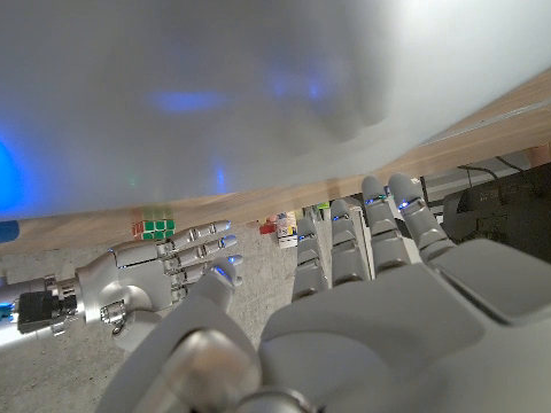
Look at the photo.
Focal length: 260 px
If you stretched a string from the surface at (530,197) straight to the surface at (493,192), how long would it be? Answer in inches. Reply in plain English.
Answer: The distance of the surface at (530,197) from the surface at (493,192) is about 5.8 in.
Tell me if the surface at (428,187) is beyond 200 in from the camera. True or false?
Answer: false
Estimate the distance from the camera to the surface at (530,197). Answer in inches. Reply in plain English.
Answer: In this image, the depth of the surface at (530,197) is roughly 29.4 in.
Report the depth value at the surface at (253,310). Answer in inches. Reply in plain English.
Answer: The surface at (253,310) has a depth from the camera of 43.0 in.
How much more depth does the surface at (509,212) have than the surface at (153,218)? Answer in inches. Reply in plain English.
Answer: Seen from the camera, the surface at (509,212) lies further off than the surface at (153,218) by about 14.8 in.
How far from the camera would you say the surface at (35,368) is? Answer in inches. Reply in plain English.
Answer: The surface at (35,368) appears at a camera distance of 20.7 in.
